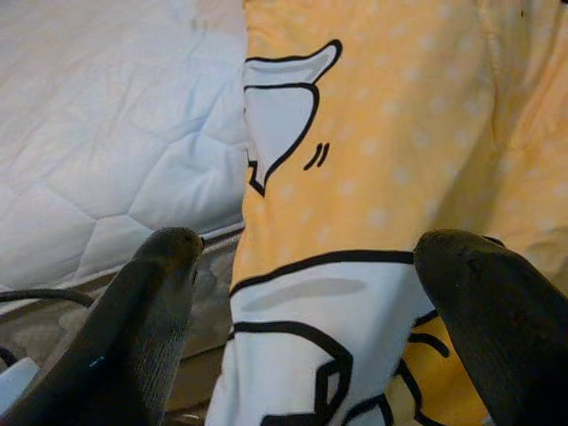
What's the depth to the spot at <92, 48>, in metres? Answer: About 0.565 metres.
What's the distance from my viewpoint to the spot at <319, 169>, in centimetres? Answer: About 21.4 centimetres.
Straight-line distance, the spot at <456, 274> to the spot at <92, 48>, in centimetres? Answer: About 65.1 centimetres.
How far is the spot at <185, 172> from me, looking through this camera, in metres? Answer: About 0.357 metres.
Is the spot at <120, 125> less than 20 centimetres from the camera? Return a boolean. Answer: False
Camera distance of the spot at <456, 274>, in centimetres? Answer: About 8.3 centimetres.
